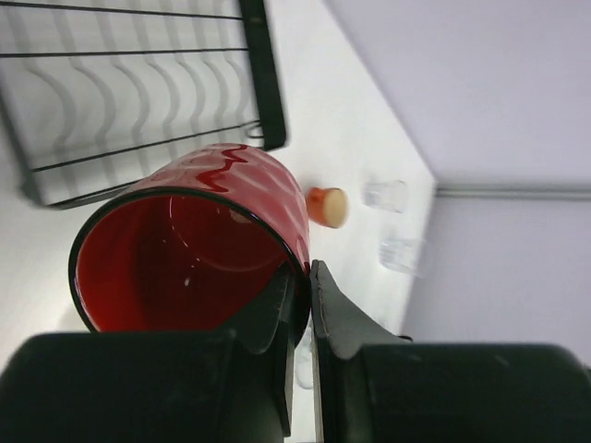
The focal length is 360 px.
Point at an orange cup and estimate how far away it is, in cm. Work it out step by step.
Location: (327, 205)
Opposite edges: (326, 226), (327, 188)
Apparent size = sqrt((327 - 326)^2 + (226 - 188)^2) = 38 px
Real size ≈ 5.9 cm
Distance from the camera = focal length * real size / apparent size = 360 * 5.9 / 38 = 55.9 cm
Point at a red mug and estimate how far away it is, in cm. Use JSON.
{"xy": [181, 249], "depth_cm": 18.9}
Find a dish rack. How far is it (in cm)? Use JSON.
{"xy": [115, 87], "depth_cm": 34.6}
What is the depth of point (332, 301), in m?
0.097
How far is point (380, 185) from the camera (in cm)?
73.1
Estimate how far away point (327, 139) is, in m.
0.642
